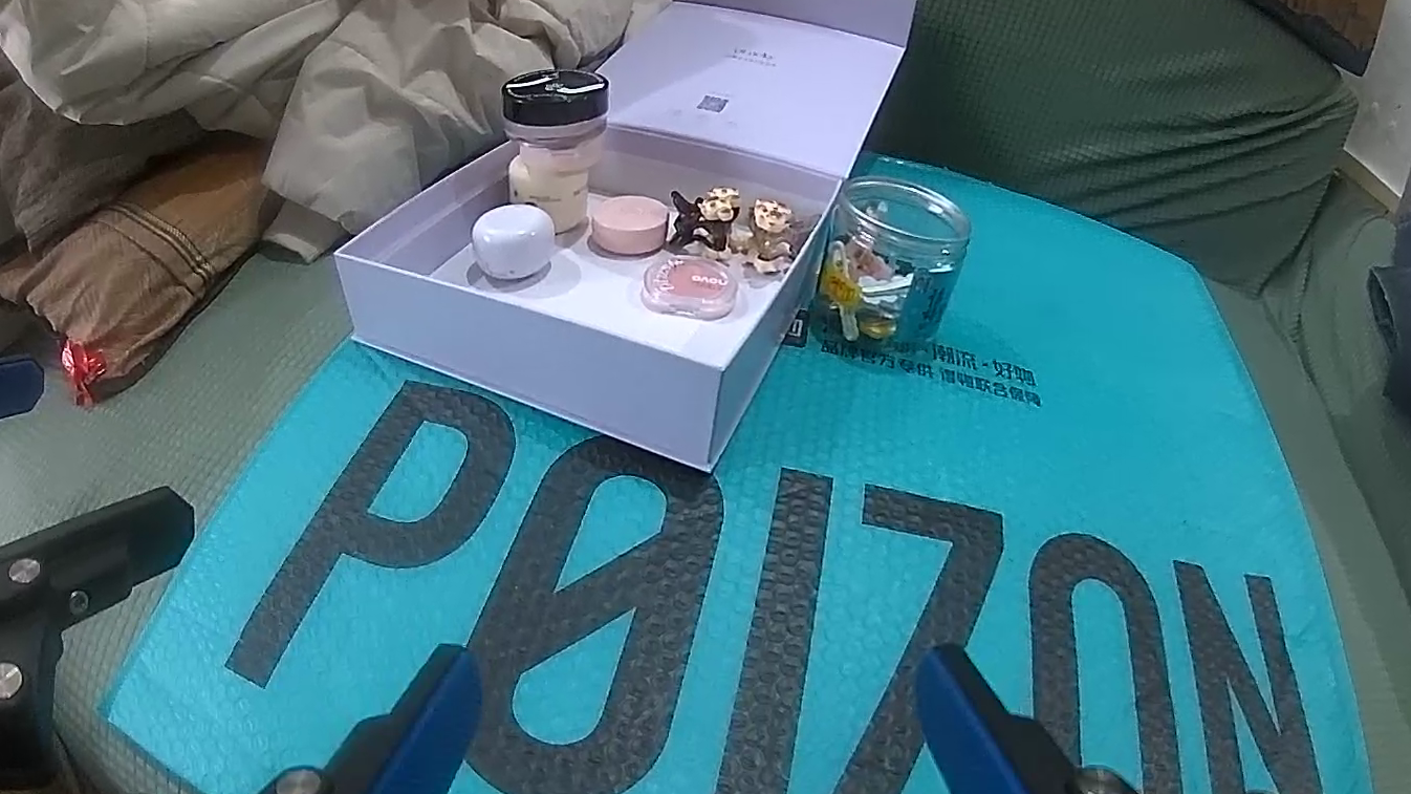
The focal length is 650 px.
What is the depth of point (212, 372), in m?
0.321
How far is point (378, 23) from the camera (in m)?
0.348
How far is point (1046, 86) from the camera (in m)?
0.475
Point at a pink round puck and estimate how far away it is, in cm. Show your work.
Pixel: (629, 224)
Opposite edges: (590, 225), (667, 225)
Span in the image = 667 − 590 = 77 px
True span ≈ 4.8 cm
Distance from the camera = focal length × true span / span in the image = 650 × 4.8 / 77 = 40.5 cm
